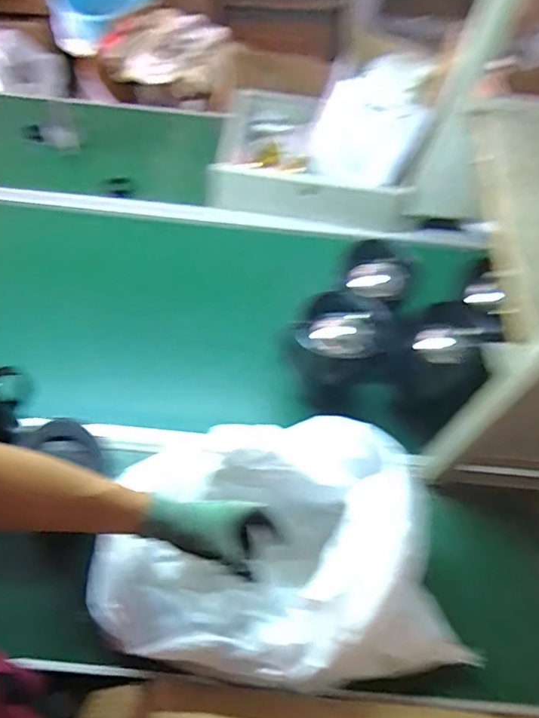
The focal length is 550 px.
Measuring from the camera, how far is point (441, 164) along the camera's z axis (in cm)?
113.6

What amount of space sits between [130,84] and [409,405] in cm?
148.8

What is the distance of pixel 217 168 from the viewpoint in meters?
1.151

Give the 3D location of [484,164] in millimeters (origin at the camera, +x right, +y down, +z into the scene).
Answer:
(330, -298, 928)

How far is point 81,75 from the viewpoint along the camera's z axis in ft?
8.057

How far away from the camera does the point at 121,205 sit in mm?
1195

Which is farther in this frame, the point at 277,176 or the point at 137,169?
the point at 137,169

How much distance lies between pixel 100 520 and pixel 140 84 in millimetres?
1723

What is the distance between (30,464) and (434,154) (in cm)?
96.7

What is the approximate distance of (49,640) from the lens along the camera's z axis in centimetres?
70.1

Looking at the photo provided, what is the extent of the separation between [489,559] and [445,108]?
0.774 metres

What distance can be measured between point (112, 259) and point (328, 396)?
60.9 centimetres

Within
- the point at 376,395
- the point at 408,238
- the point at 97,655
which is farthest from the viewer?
the point at 408,238

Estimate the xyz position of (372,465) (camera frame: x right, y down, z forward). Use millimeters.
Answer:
(133, 143, 722)

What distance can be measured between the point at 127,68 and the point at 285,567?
64.43 inches

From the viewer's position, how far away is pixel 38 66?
2477 mm

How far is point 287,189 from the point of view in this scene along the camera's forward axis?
119.4cm

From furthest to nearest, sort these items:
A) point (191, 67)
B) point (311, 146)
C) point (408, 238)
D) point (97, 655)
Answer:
1. point (191, 67)
2. point (408, 238)
3. point (311, 146)
4. point (97, 655)

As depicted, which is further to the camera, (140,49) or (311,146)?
(140,49)

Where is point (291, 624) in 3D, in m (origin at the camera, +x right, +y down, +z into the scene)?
(0.025, 0.299, 0.589)

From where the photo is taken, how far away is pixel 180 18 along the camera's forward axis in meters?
1.859

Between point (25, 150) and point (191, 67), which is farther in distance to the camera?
point (191, 67)

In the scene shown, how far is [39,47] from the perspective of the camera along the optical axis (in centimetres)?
245.2
